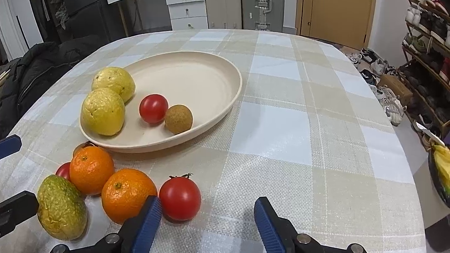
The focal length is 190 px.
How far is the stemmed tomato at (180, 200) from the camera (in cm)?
13.7
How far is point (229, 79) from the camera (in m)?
0.239
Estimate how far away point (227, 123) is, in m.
0.207
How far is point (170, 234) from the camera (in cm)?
13.6
